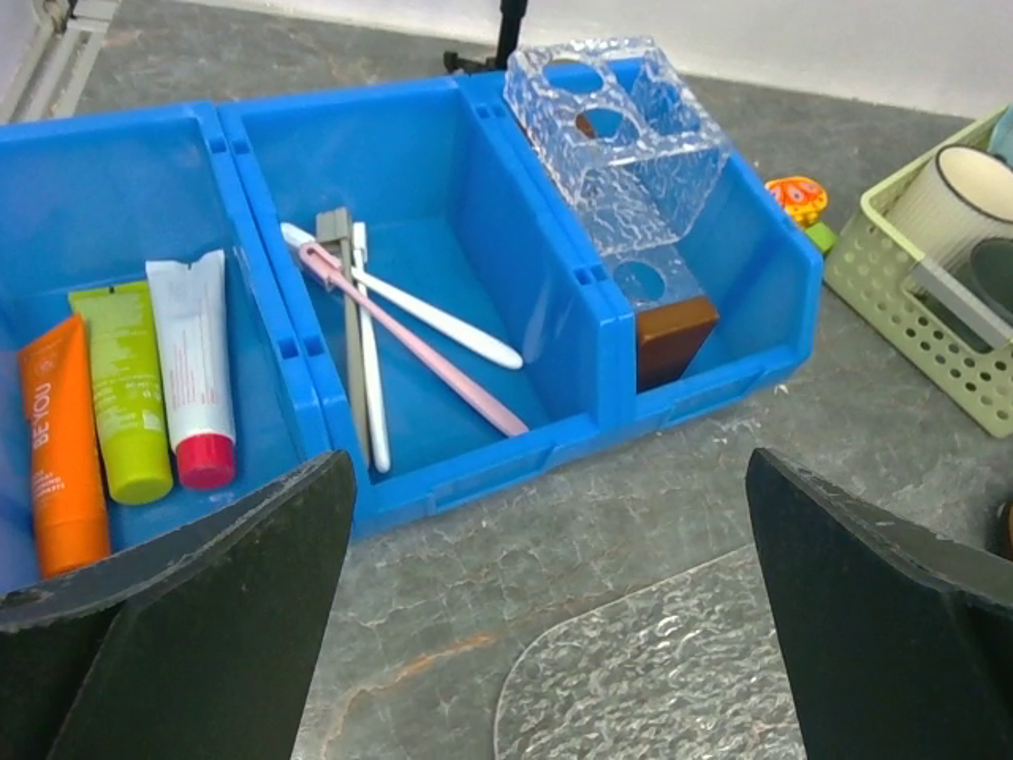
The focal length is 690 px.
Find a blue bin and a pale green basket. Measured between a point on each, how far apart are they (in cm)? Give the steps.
Blue bin: at (386, 151), depth ≈ 44.2 cm
Pale green basket: at (1007, 383), depth ≈ 48.0 cm
Difference across the image ≈ 45.5 cm
Depth difference = 48.0 - 44.2 = 3.8 cm
Total distance = √(difference across the image² + depth difference²) = √(45.5² + 3.8²) = 45.7 cm
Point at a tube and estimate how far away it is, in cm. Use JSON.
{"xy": [185, 284], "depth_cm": 41.6}
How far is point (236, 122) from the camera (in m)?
0.370
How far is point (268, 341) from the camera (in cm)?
32.1
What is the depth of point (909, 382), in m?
0.531
